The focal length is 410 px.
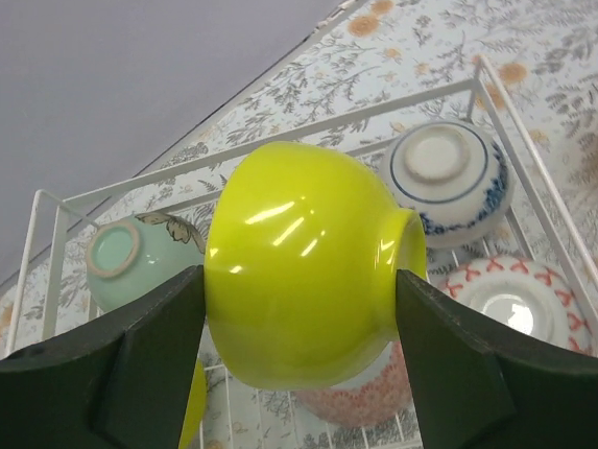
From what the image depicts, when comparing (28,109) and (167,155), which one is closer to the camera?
(28,109)

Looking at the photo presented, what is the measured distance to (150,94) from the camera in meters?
0.488

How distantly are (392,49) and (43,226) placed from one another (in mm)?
489

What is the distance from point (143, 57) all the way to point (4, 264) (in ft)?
1.006

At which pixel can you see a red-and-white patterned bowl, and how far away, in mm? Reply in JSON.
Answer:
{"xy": [510, 299], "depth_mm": 261}

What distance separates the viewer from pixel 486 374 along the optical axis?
73 mm

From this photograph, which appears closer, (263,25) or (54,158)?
(54,158)

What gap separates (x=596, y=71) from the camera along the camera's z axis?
1.419ft

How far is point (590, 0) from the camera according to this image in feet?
1.552

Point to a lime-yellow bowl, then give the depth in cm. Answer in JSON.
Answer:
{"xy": [303, 261], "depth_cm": 13.4}

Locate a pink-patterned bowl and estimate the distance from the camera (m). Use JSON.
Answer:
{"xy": [364, 402], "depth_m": 0.278}

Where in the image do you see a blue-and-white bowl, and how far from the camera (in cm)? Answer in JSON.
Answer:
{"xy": [448, 183], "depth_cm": 31.0}

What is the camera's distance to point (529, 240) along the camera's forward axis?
376 millimetres

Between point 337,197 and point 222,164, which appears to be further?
point 222,164

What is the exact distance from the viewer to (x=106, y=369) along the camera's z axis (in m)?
0.075

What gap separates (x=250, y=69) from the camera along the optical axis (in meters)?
0.561

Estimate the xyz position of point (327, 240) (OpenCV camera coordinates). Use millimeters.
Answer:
(9, 5, 137)

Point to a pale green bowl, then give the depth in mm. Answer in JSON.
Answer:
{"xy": [125, 257], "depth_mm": 351}

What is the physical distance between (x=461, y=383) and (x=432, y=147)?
0.263 metres

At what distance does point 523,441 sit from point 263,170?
0.371 ft

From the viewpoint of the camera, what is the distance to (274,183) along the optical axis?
145 mm

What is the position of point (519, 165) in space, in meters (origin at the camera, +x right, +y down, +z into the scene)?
(0.162, -0.043, 0.298)
